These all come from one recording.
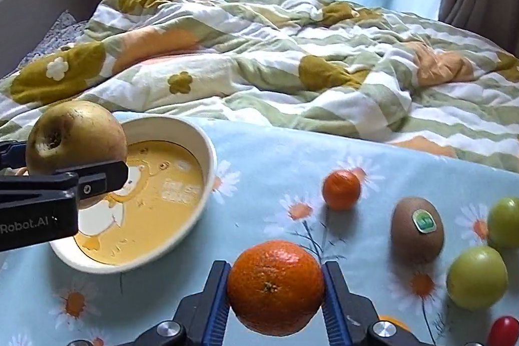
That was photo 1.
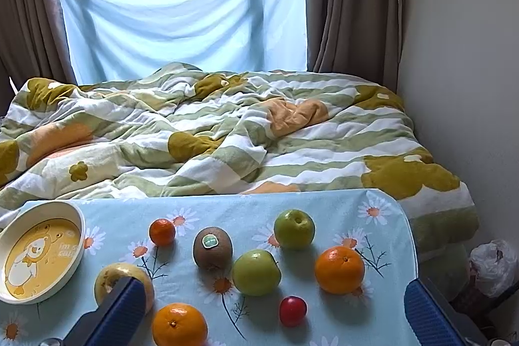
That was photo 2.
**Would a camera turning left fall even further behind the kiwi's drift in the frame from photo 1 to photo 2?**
No.

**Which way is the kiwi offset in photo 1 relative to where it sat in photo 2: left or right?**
Right.

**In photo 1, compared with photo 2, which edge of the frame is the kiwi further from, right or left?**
Left.

